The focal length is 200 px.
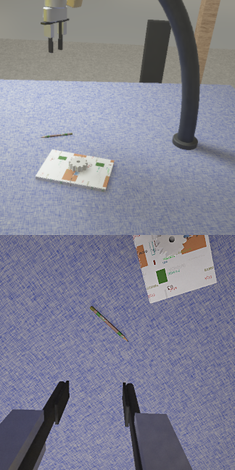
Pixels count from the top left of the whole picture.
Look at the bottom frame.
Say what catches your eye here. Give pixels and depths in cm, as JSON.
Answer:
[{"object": "pencil", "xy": [108, 322], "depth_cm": 43.2}, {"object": "book", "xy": [177, 267], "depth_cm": 40.9}, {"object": "gear", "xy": [174, 238], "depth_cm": 37.8}]

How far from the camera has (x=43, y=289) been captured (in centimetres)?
41.3

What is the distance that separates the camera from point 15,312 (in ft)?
1.383

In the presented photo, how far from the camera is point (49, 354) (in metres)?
0.449

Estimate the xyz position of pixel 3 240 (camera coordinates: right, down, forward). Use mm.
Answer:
(-229, -226, 385)

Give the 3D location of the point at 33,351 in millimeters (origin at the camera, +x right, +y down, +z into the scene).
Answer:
(-190, -3, 445)

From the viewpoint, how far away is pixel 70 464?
1.717 ft

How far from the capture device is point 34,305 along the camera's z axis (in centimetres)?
42.1

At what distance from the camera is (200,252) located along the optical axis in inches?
15.93

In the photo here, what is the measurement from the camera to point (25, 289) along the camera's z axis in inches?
16.18

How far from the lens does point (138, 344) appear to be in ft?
1.494
